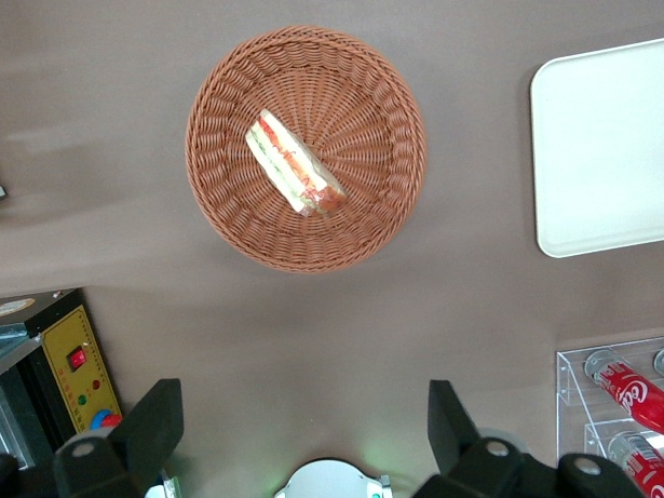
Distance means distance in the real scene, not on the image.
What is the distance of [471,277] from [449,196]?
0.413 feet

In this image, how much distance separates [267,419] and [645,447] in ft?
1.80

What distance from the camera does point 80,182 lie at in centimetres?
57.6

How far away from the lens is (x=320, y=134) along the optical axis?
0.53m

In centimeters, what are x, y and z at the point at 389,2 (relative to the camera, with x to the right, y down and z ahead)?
(7.0, -29.9, 50.7)

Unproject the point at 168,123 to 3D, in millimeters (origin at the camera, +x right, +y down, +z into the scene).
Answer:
(-213, -164, 552)

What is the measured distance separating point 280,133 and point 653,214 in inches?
20.72

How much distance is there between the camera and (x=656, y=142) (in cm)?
54.8

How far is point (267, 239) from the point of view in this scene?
564 mm

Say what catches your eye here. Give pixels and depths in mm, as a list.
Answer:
- cream tray (607, 149): 552 mm
- reddish wicker basket (224, 192): 553 mm
- sandwich (293, 166): 466 mm

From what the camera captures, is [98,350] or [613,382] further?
[98,350]

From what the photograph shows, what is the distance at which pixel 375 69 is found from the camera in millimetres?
478

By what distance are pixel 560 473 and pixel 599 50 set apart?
1.940 ft

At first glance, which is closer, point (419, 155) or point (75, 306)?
point (419, 155)

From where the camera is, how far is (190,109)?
547 mm

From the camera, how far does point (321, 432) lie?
0.69 metres

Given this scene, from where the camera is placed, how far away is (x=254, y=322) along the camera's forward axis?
63.4 centimetres

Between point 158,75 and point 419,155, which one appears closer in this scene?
point 419,155
